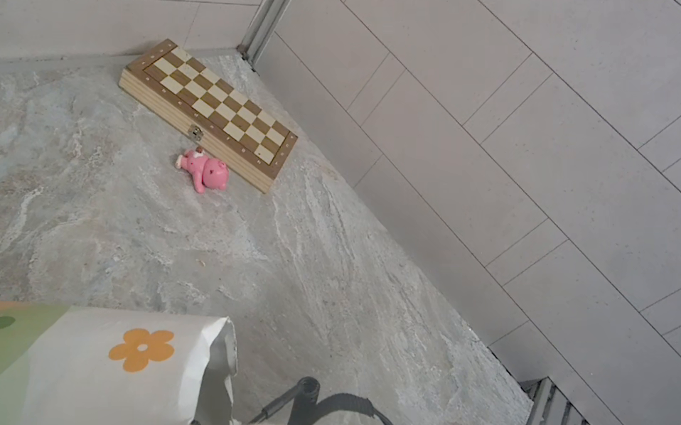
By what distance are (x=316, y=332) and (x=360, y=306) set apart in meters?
0.092

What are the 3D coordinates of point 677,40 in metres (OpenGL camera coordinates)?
(0.398, 0.193, -0.626)

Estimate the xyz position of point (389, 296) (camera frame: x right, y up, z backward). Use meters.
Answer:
(0.062, -0.111, -0.681)

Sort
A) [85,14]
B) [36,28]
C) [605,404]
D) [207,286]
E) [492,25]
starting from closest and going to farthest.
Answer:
1. [207,286]
2. [36,28]
3. [85,14]
4. [492,25]
5. [605,404]

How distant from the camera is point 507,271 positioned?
2.638ft

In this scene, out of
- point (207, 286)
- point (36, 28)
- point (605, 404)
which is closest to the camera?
point (207, 286)

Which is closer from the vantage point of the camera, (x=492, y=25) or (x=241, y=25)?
(x=492, y=25)

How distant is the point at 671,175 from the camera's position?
0.669m

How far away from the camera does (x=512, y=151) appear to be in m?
0.747

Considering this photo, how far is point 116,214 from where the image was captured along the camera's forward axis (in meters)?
0.485

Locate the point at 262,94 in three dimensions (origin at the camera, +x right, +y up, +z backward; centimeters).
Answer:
(-14.0, 19.0, -80.6)

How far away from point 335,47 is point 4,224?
0.587 m

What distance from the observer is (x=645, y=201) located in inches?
27.18

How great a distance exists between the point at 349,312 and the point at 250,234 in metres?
0.156

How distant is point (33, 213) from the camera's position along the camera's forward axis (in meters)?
0.428

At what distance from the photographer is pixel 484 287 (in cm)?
83.1

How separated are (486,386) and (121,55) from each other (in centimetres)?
68.7

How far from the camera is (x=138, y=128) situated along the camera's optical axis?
1.900ft

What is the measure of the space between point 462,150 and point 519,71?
5.27 inches

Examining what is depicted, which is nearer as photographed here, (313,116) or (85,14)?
(85,14)

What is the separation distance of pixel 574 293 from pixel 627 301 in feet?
0.213

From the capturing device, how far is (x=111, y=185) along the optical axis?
50.3cm
